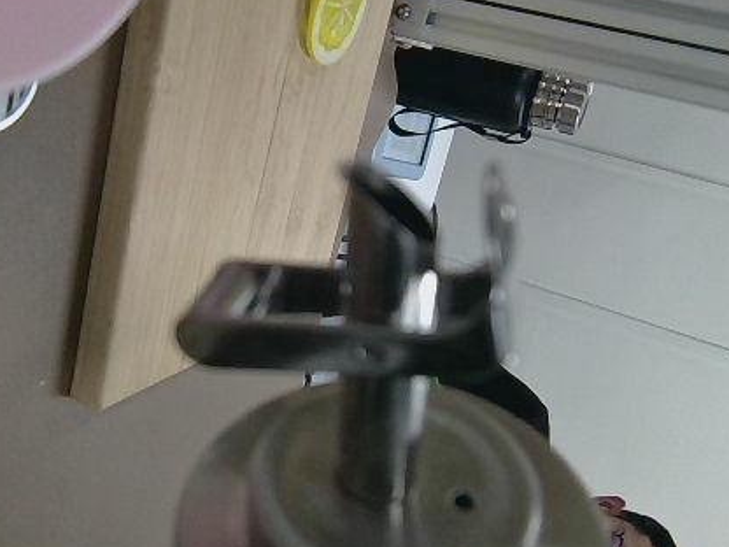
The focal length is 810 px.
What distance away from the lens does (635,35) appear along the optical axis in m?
0.501

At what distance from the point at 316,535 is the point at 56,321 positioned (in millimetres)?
191

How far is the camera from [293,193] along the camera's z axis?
454 millimetres

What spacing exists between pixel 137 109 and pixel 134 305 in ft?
0.273

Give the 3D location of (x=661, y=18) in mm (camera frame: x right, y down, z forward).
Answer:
(173, -149, 495)

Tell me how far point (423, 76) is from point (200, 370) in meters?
0.353

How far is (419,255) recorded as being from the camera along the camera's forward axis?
0.154 meters

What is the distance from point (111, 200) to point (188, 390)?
163 mm

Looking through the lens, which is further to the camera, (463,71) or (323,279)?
(463,71)

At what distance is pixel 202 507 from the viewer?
0.182m

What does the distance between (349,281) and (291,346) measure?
0.058ft

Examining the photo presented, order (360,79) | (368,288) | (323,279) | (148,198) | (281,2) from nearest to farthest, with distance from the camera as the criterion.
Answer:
(368,288) < (323,279) < (148,198) < (281,2) < (360,79)

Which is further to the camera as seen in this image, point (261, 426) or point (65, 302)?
point (65, 302)

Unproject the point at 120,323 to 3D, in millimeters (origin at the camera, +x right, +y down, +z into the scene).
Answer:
(-101, 21, 329)

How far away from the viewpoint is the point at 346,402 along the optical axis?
16.6cm

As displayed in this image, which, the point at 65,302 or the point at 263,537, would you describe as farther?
the point at 65,302

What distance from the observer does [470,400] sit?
20.2cm

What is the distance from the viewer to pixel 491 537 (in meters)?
0.167

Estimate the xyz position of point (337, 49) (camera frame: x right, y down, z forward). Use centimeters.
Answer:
(-1.4, -11.7, 42.7)

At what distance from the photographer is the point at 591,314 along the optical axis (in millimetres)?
2422

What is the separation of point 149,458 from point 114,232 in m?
0.164

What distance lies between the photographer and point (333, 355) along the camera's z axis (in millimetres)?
157

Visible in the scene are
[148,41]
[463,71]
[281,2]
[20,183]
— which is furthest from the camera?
[463,71]
